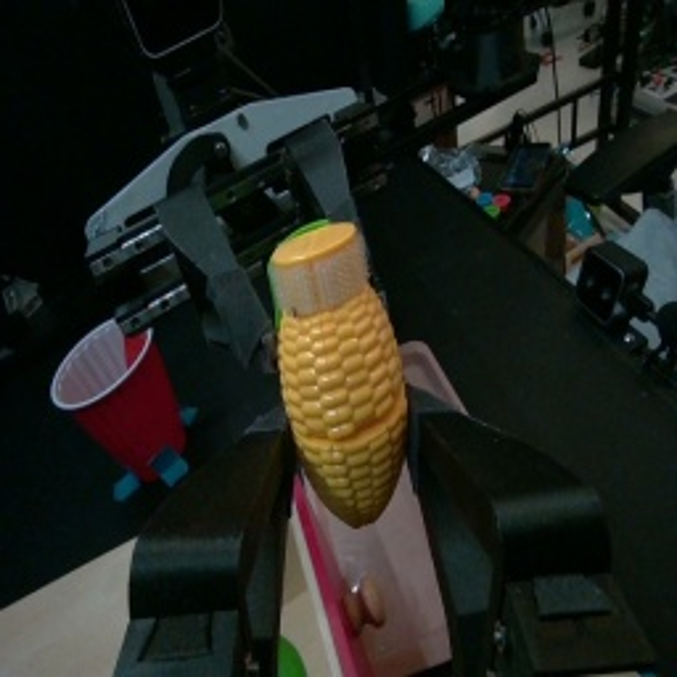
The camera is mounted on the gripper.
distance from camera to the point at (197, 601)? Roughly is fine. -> 7 cm
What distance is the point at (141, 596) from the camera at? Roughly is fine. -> 7 cm
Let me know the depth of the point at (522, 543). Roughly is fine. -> 7 cm
